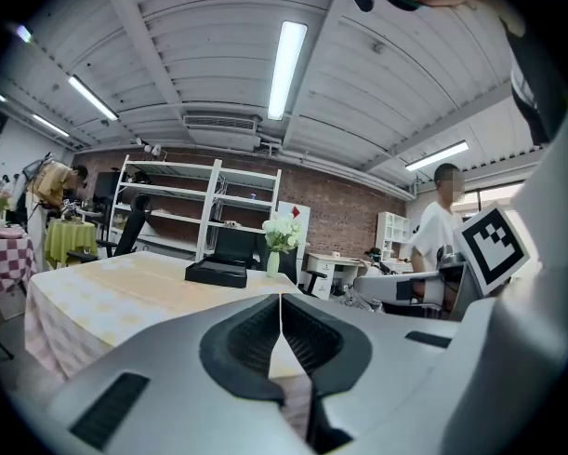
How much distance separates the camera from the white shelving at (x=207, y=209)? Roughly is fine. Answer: 1.8 m
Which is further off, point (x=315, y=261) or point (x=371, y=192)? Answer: point (x=371, y=192)
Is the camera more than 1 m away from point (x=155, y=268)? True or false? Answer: false
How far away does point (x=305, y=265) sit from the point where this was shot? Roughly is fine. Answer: 2.7 m
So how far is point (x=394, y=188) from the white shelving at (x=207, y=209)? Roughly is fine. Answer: 4.0 m
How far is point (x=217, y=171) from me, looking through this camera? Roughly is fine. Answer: 1.9 m
